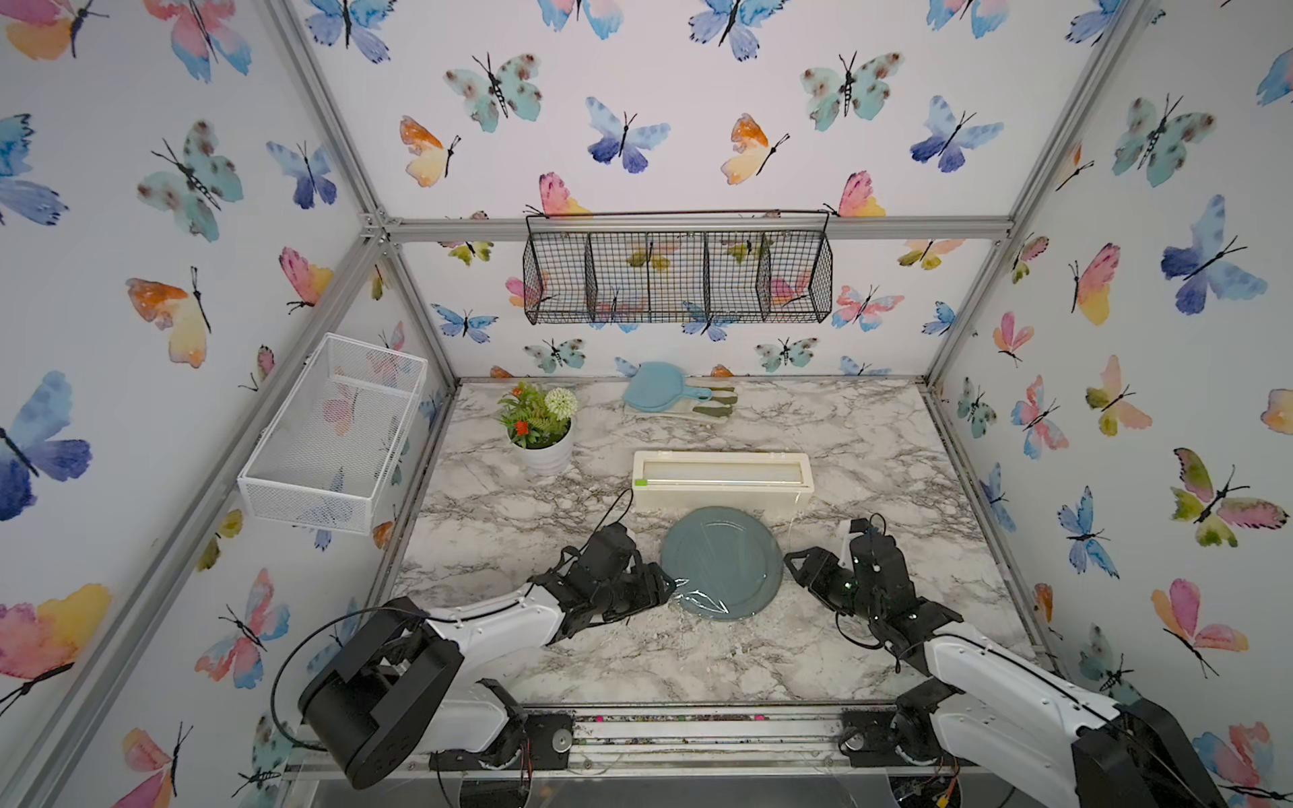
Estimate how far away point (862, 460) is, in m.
1.085
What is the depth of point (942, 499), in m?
1.021
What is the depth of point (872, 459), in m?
1.088
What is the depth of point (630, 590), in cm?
76.9
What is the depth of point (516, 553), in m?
0.954
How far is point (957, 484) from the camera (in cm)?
105.2
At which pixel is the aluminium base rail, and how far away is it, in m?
(657, 739), 0.767 m
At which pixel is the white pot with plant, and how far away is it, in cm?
(539, 425), 94.9 cm
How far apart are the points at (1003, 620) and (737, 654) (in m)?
0.464
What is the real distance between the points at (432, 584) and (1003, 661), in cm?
86.5
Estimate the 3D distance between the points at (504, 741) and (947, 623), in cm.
57.2
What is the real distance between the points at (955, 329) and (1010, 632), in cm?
63.9
